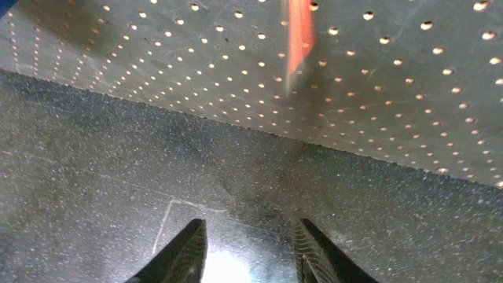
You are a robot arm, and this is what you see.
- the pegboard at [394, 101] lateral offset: right by 4in
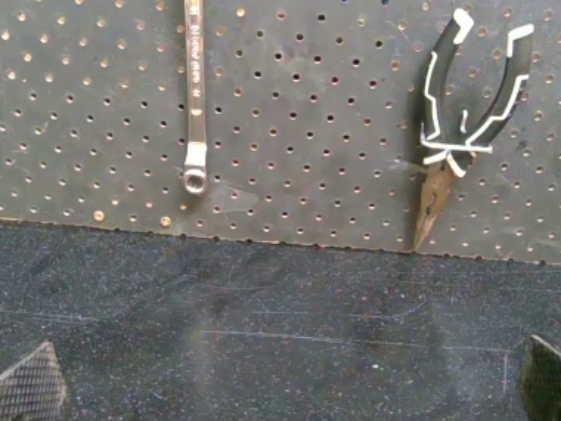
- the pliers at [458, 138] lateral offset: right by 4in
